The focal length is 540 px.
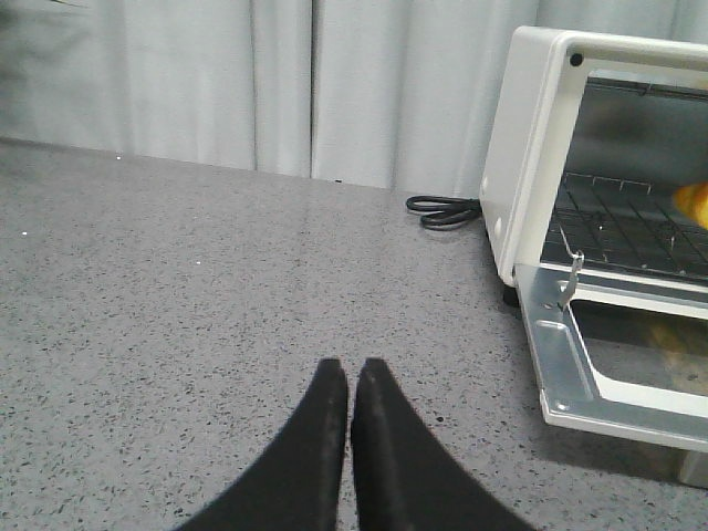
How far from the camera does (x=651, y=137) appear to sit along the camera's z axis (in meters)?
0.472

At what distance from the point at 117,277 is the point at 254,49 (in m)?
0.345

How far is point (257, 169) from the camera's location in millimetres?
700

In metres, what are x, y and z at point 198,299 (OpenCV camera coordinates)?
(-0.114, 0.041, 0.398)

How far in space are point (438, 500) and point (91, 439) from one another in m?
0.255

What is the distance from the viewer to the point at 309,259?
0.476 m

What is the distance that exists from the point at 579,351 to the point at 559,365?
0.076 ft

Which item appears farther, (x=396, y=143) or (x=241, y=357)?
(x=396, y=143)

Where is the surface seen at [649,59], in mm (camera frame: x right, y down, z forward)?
(180, -112, 335)

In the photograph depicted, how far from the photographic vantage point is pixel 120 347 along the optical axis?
337mm

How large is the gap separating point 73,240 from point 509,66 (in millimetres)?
421

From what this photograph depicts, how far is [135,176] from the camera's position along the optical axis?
632 millimetres

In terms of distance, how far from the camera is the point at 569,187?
21.24 inches

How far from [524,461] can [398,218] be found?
0.342 meters

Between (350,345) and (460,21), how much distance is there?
42.0cm

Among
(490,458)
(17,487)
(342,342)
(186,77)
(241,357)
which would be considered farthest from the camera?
(186,77)

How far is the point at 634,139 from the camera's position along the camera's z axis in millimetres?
481

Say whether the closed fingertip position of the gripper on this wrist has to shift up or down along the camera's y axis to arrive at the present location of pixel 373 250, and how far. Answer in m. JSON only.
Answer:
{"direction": "up", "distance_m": 0.026}

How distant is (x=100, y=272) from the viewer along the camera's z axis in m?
0.422

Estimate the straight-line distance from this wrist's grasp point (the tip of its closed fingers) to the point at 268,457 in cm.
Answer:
4.3

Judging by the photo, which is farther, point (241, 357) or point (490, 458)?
point (241, 357)

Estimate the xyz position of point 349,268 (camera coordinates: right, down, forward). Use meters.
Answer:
(-0.005, 0.022, 0.468)

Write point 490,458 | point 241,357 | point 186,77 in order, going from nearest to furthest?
1. point 490,458
2. point 241,357
3. point 186,77

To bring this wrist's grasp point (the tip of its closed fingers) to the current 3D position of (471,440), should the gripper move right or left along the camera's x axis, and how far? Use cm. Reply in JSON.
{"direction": "right", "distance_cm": 6.3}

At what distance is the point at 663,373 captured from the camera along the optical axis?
1.200 feet

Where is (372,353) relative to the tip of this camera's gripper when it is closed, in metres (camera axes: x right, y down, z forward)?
(0.012, 0.039, 0.239)
